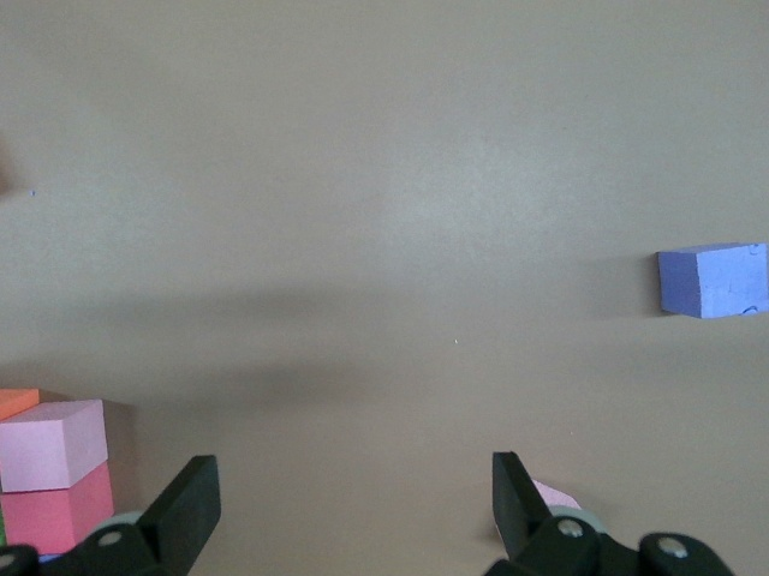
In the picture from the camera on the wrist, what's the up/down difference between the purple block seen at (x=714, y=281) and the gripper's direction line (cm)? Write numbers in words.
Up by four centimetres
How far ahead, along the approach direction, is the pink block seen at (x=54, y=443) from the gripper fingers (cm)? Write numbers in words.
Twenty-three centimetres
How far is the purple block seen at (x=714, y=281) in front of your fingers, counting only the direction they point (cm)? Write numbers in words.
Twenty-four centimetres
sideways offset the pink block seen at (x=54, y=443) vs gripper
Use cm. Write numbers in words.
Left by twenty-eight centimetres
